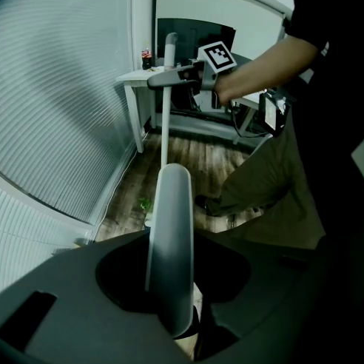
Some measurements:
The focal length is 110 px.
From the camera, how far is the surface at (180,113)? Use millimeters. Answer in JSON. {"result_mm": 1493}
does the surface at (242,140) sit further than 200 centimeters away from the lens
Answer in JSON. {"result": false}
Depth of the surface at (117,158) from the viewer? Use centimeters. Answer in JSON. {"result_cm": 87.6}
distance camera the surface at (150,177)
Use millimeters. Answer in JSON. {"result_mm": 982}
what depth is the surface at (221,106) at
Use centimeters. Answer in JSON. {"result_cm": 23.4}
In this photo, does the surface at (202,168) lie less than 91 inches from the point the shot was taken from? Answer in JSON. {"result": true}
